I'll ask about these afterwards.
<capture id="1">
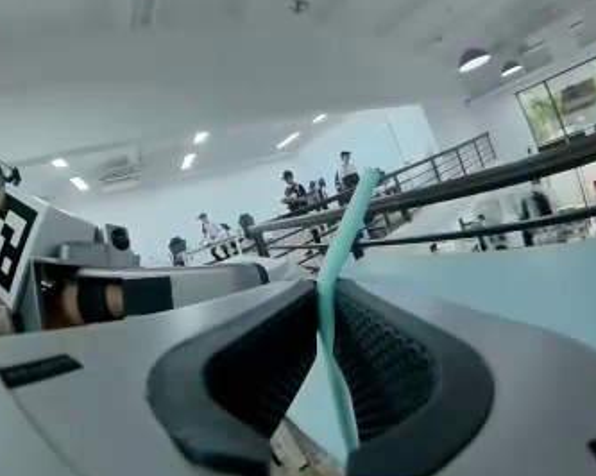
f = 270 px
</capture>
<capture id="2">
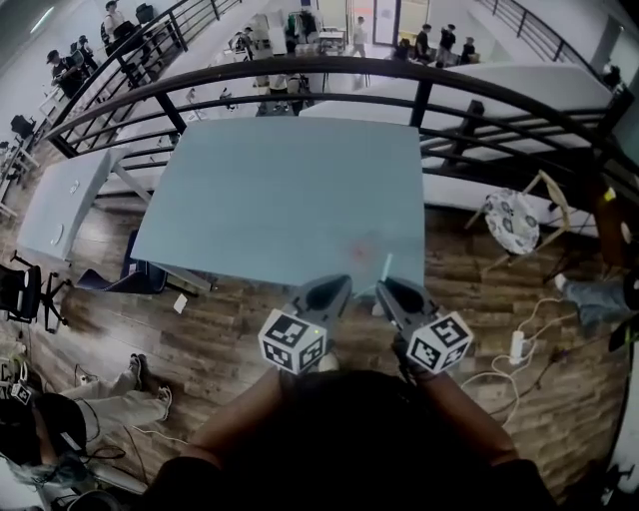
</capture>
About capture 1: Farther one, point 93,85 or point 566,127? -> Point 566,127 is further away.
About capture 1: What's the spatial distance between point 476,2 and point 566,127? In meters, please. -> ~4.18 m
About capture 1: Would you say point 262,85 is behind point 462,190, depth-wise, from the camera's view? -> yes
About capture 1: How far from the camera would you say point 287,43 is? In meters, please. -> Approximately 3.17 m.
